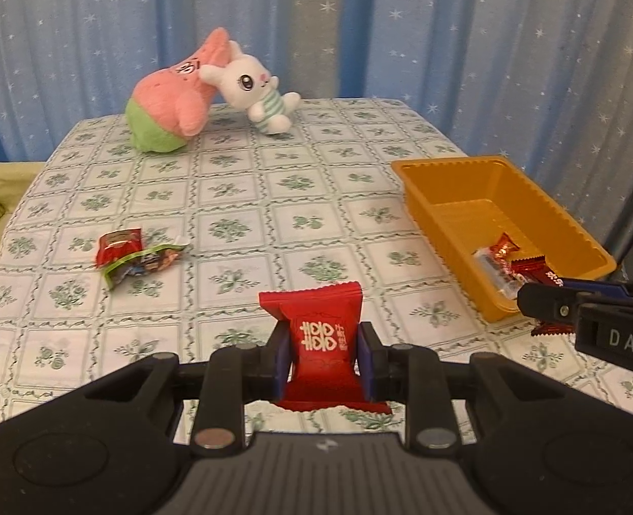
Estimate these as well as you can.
Operator: Need the farther of the spot at 141,34 and the bright red packet seen at 319,332 from the camera.
Robot: spot at 141,34
Operator: More than 0.78 meters between the camera and the small red snack seen at 120,241?
Robot: No.
Operator: Guess how far the green-edged snack pack seen at 144,264 is from the lens. In m, please. Leave out the unit.
Robot: 0.391
Operator: distance from the green-edged snack pack seen at 144,264 to the spot at 98,24, in m? Leave out the unit.
Robot: 0.805
Operator: How far does the spot at 141,34 sit from the bright red packet seen at 319,332, in m? Leave out the unit.
Robot: 1.004
Operator: the depth at the spot at 60,33, in m? Leave out the unit.
Robot: 0.745
